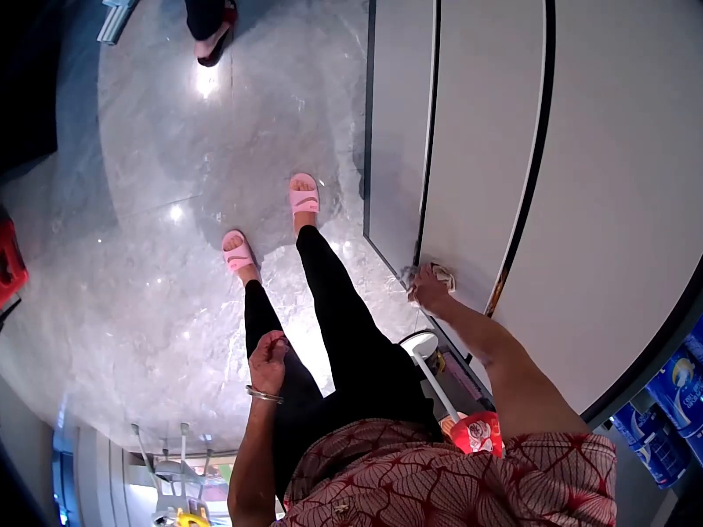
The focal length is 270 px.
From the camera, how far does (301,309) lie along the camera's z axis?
3.718 ft

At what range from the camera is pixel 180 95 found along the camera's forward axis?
21.33 inches

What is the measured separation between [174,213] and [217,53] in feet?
1.666

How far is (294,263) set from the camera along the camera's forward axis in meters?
1.018

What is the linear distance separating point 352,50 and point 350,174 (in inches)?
16.66

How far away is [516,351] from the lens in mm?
291

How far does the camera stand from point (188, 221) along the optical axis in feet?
2.551

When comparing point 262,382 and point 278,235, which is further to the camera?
point 278,235

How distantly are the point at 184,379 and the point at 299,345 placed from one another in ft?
2.231

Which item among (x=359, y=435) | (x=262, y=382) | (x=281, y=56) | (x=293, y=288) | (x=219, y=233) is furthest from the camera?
(x=293, y=288)

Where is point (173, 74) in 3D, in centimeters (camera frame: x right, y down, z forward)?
(-51.4, -51.6, 48.9)

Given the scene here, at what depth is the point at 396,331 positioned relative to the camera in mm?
1444

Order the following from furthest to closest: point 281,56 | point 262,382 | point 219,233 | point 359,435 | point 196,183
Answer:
point 219,233 → point 196,183 → point 281,56 → point 262,382 → point 359,435

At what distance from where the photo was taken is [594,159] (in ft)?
4.345

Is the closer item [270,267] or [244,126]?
[244,126]

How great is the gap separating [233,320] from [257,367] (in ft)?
2.506

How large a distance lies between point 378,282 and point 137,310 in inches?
42.02

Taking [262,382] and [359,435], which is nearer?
[359,435]

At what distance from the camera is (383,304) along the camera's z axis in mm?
1274

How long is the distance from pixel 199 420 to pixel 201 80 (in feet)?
5.981

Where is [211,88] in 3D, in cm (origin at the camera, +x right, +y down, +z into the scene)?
(-41.1, -48.8, 57.3)

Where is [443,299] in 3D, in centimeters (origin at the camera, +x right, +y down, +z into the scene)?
(17.0, 6.8, 48.1)

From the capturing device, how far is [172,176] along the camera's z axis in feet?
2.213
